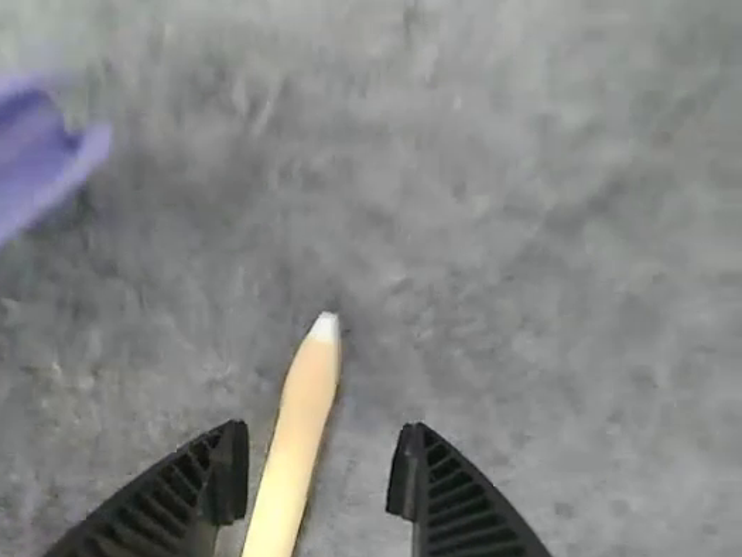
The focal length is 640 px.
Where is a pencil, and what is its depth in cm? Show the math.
Pixel: (303, 410)
Endpoints: (258, 491), (307, 504)
Size in pixels = sqrt((307 - 258)^2 + (504 - 491)^2) = 51 px
True size ≈ 1.2 cm
Distance from the camera = focal length * true size / size in pixels = 640 * 1.2 / 51 = 15.1 cm
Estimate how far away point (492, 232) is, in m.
0.150
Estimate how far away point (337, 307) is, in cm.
15.4
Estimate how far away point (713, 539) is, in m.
0.145
